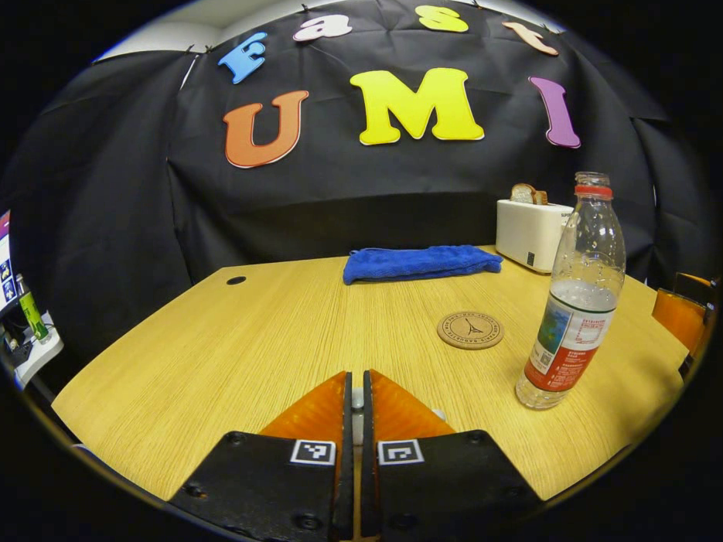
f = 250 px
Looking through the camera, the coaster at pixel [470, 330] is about 286mm away.
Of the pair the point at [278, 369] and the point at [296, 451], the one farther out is the point at [278, 369].
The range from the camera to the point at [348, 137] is 569mm.
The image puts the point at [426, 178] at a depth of 573mm.
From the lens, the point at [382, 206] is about 610mm away.
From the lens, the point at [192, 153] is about 609mm away.
